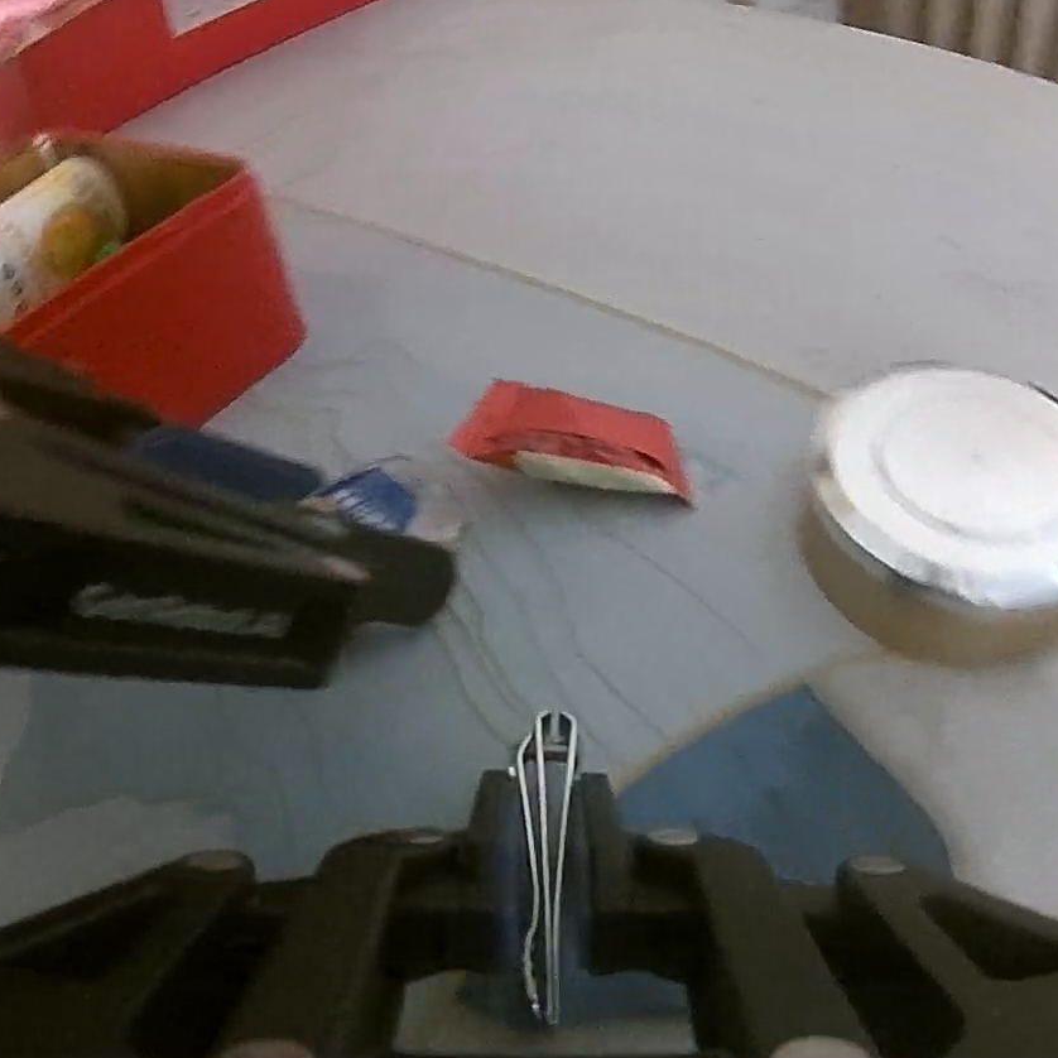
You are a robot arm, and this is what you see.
**Suppose the frame gets spun around a half turn. Would the red packet located at <520, 428> then be to the left or right of the silver lid?**
right

**If a finger tracing straight across the picture must touch the red packet located at <520, 428> before the silver lid, does it start from the left or right?**
left

